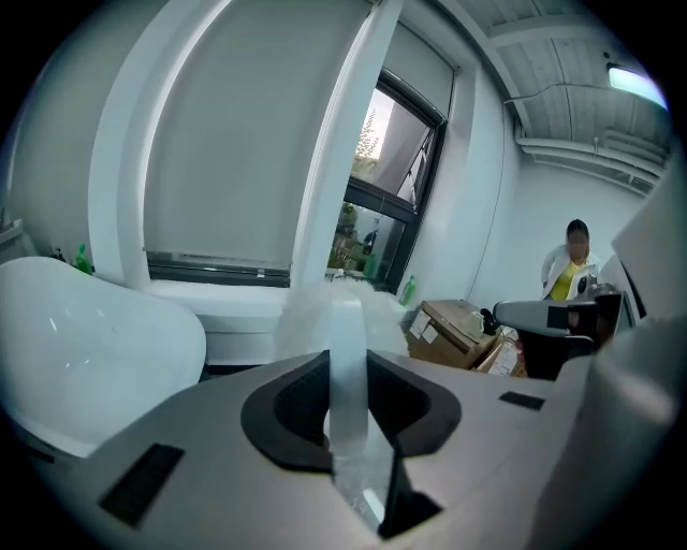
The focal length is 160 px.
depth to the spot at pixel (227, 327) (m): 0.59
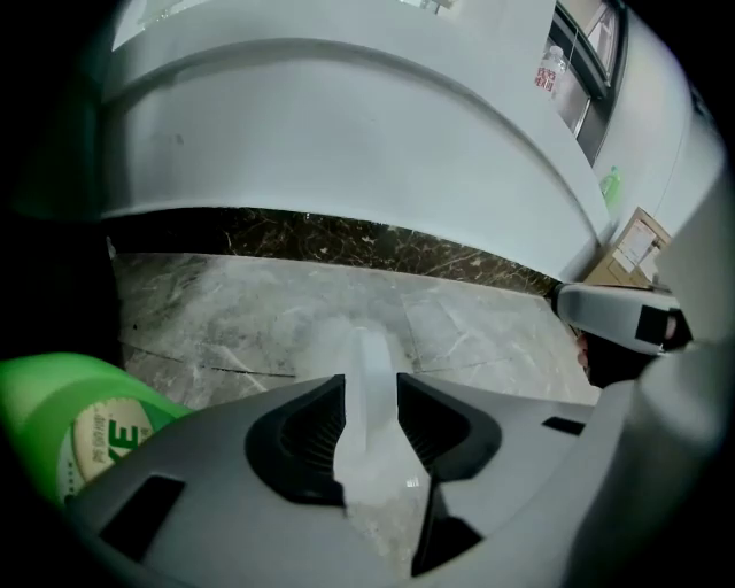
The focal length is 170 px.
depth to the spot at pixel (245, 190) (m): 0.21
